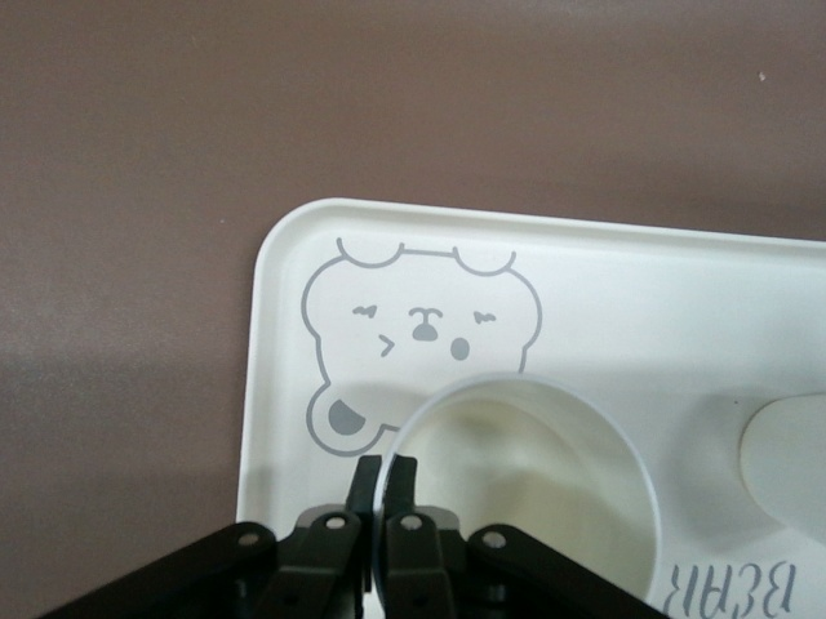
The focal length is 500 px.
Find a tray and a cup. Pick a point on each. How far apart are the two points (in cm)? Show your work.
Tray: pixel (680, 329), depth ≈ 23.1 cm
Cup: pixel (784, 437), depth ≈ 21.5 cm
Offset in the image plane ≈ 6.0 cm
Depth offset = 23.1 - 21.5 = 1.6 cm
Total distance = sqrt(offset in the image plane^2 + depth offset^2) = sqrt(6.0^2 + 1.6^2) = 6.2 cm
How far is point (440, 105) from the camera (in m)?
0.23
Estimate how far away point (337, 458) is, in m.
0.20
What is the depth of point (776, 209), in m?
0.25
